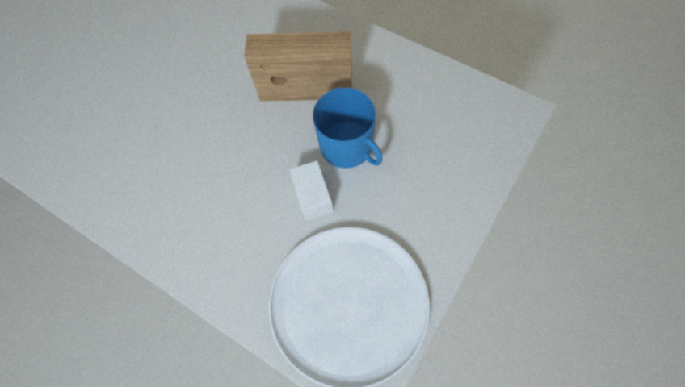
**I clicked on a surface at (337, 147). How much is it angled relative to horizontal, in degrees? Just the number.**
88

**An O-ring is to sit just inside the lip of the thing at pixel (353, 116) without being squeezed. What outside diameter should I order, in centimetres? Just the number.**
10

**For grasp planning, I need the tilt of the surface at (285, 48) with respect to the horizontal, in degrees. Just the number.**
0

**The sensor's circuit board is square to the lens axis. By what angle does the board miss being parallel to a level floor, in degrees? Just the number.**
24

